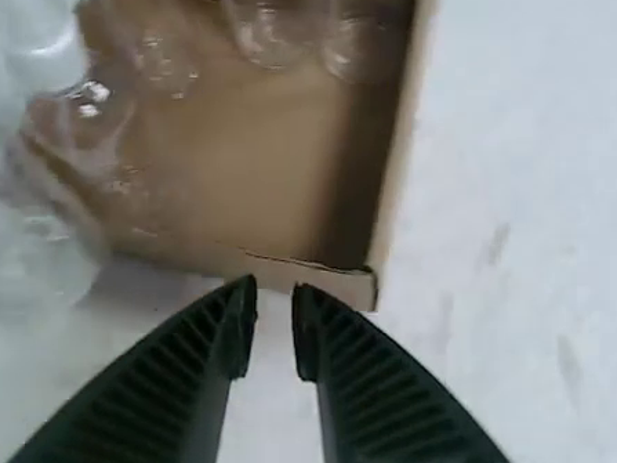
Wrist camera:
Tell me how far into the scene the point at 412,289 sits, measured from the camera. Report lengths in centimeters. That's 27.2 cm.
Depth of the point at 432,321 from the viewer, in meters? About 0.266 m from the camera.
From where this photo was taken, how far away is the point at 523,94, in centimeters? Roughly 30.4 cm.
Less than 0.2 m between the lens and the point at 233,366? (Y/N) Y
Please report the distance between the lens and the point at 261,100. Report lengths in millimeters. That's 314 mm.
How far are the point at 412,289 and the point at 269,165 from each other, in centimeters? Approximately 9.0 cm.
